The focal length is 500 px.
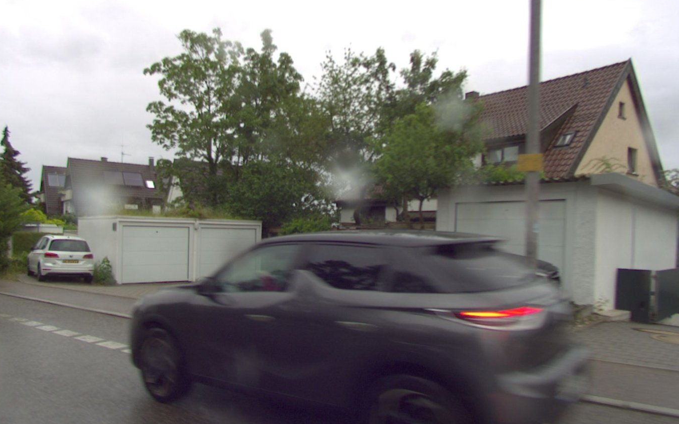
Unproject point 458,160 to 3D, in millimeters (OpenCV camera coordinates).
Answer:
(2446, -1038, 10805)

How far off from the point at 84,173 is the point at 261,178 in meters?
39.7

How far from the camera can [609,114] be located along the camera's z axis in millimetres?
21994

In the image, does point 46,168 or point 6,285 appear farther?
point 46,168

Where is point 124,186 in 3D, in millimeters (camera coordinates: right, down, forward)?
(-24075, -2842, 53624)

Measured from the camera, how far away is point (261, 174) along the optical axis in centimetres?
2500

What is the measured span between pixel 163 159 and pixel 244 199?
14.7 ft

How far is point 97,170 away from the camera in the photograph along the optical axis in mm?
53179

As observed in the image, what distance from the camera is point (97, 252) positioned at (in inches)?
728

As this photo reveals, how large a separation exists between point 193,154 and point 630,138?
2009 cm

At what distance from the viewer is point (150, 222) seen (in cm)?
1758

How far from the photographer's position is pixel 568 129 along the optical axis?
21356mm

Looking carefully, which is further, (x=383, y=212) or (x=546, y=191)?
(x=383, y=212)

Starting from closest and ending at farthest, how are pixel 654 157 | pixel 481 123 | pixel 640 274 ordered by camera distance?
pixel 640 274
pixel 481 123
pixel 654 157

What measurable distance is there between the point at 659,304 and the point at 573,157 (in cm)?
1915

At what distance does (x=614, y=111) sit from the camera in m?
22.3

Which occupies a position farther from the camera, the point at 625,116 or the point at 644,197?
the point at 625,116

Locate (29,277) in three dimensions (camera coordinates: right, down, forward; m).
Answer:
(-11.59, 2.38, 17.44)

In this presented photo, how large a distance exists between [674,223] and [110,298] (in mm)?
13564

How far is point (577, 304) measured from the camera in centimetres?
256

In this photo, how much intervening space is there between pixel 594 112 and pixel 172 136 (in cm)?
1886

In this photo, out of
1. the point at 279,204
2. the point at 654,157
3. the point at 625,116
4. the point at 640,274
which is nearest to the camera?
the point at 640,274

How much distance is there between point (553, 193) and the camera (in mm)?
9818
